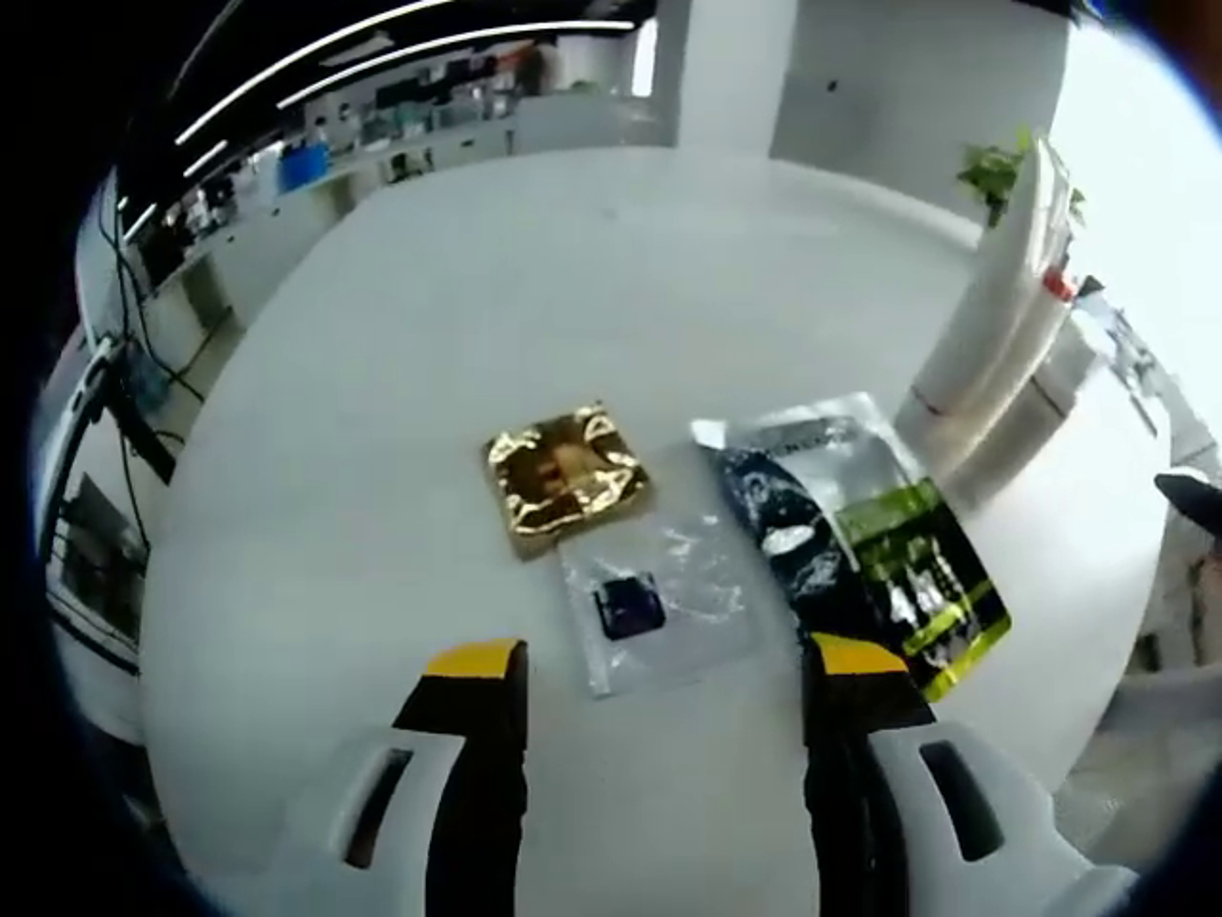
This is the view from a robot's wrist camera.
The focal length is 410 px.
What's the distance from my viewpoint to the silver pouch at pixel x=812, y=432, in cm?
19.4cm, roughly.
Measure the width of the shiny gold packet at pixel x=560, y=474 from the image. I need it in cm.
I'd estimate 6.1cm.
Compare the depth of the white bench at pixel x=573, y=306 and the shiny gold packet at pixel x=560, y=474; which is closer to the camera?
The shiny gold packet, by the look of it.
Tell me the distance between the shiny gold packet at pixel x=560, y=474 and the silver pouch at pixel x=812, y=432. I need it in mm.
About 125mm, straight-line.
